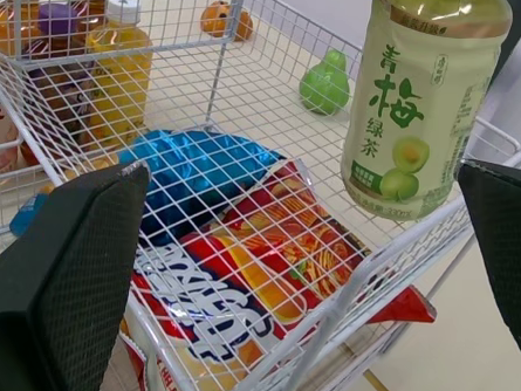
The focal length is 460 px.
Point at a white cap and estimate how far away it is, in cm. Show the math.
Location: (122, 9)
Edge pixels: (107, 10), (138, 10)
Apparent size = 138 - 107 = 31 px
Physical size: about 2.8 cm
Distance from the camera = focal length * physical size / apparent size = 460 * 2.8 / 31 = 41.5 cm
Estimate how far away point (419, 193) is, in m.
0.22
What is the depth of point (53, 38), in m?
0.35
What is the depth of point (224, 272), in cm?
27.1
